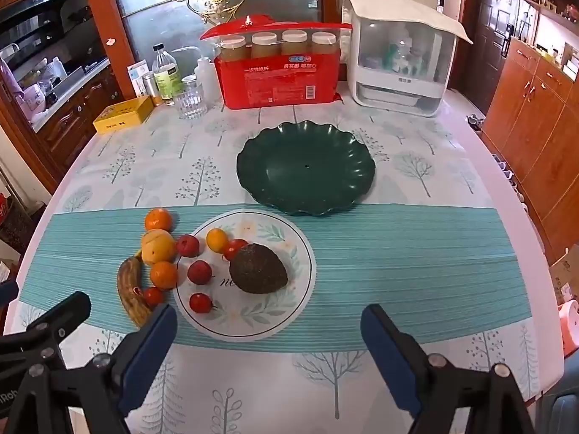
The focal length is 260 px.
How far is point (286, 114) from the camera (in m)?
0.563
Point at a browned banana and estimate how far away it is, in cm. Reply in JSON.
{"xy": [135, 305], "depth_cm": 29.9}
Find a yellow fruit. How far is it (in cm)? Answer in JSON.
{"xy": [158, 246], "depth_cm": 33.0}
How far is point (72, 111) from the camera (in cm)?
114.2
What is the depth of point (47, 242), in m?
0.417
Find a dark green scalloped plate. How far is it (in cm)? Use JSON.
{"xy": [306, 166], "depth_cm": 44.5}
